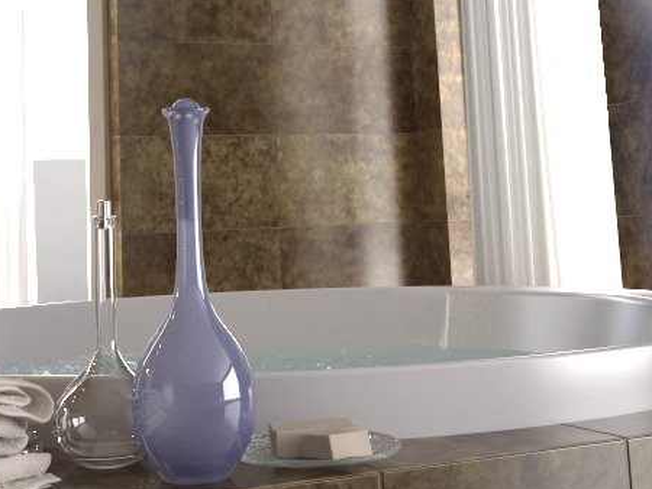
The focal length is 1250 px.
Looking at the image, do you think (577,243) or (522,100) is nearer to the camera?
(522,100)

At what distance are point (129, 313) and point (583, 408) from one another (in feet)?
5.61

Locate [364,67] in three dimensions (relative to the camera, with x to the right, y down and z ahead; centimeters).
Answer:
(16, -72, 508)

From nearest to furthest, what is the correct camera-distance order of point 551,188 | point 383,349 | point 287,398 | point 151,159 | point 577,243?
point 287,398, point 383,349, point 551,188, point 151,159, point 577,243

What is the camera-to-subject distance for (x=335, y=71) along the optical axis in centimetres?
501

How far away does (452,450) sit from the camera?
154cm

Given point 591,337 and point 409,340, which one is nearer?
point 591,337

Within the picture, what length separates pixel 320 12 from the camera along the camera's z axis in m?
4.99

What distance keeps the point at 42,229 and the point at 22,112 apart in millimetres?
2758

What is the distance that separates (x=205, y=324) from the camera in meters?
1.39

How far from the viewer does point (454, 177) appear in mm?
5026

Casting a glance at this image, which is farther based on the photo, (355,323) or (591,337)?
(355,323)

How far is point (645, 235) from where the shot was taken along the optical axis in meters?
4.01

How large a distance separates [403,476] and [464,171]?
144 inches

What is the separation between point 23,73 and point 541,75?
1827mm

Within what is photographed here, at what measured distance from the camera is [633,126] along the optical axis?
4.01 meters

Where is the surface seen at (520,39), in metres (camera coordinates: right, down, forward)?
(0.69, -0.72, 4.42)

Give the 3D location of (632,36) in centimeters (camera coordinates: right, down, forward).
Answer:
(97, -66, 397)

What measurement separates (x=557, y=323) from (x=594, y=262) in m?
2.17

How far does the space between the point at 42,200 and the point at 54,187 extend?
0.10 meters

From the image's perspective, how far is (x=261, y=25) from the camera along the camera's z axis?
192 inches

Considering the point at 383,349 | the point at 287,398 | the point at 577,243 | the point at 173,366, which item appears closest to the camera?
the point at 173,366

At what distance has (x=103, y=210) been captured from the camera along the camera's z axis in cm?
151
